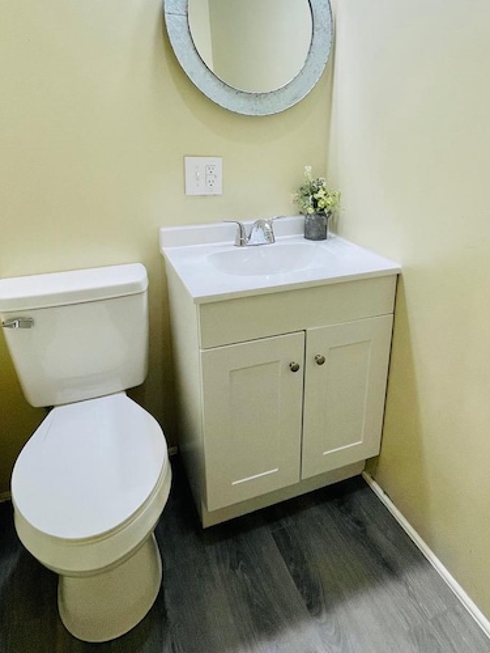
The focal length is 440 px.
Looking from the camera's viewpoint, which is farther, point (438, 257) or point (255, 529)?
point (255, 529)

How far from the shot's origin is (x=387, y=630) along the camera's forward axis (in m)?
1.27

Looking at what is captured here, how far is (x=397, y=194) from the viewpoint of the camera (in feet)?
4.09

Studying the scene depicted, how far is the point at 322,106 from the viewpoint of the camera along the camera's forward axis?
150 centimetres

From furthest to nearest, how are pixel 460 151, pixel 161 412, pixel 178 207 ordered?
pixel 161 412 > pixel 178 207 > pixel 460 151

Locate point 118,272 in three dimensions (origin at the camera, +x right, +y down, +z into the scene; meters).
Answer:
(-0.39, -0.18, 1.45)

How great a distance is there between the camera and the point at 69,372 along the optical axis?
143 cm

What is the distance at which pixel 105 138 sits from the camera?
136 centimetres

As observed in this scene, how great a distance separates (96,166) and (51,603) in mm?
1270

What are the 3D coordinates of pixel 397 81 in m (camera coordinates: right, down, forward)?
(0.44, -0.71, 1.15)

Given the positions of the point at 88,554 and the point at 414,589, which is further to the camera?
the point at 414,589

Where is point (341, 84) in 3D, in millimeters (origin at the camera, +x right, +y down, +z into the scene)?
(339, -849, 1417)

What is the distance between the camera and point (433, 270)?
1168 millimetres

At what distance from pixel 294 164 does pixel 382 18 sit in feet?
1.80

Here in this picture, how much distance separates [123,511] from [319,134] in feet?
4.36

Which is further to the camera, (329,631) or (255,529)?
(255,529)

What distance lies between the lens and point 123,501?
111 centimetres

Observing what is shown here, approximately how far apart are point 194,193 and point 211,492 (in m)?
0.96

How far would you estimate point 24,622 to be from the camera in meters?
1.38

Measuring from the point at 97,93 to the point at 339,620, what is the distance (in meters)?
1.65

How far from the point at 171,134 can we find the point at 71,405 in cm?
91

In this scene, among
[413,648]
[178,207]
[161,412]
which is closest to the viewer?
[413,648]

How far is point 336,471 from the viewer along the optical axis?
1.65m
